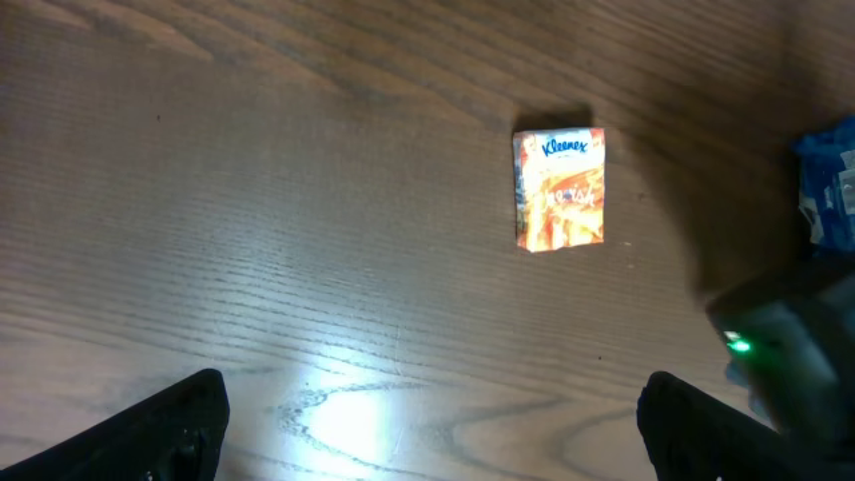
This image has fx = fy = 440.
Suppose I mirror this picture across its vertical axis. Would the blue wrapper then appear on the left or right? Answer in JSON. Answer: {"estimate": "left"}
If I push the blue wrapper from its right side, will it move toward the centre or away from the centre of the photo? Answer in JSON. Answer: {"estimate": "toward the centre"}
